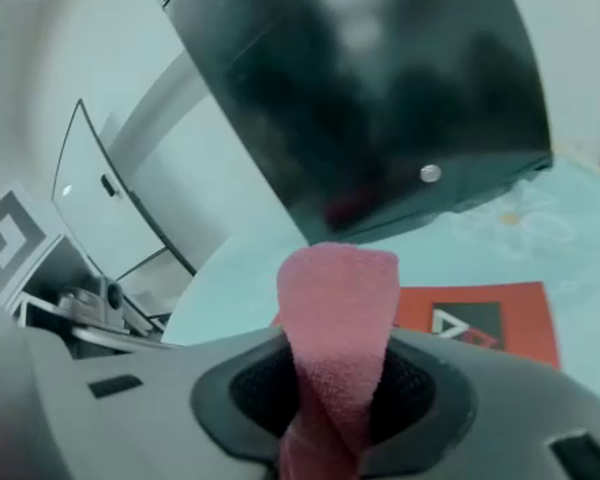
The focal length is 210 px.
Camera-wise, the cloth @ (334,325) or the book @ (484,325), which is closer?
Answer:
cloth
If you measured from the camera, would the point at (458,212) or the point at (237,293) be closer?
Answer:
point at (458,212)
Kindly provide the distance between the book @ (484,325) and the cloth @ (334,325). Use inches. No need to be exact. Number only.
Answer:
4
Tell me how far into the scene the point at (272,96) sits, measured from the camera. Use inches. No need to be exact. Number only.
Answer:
8
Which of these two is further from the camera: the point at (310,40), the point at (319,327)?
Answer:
point at (310,40)
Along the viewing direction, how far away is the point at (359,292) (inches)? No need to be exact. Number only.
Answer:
3
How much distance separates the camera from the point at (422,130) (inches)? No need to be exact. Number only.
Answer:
7
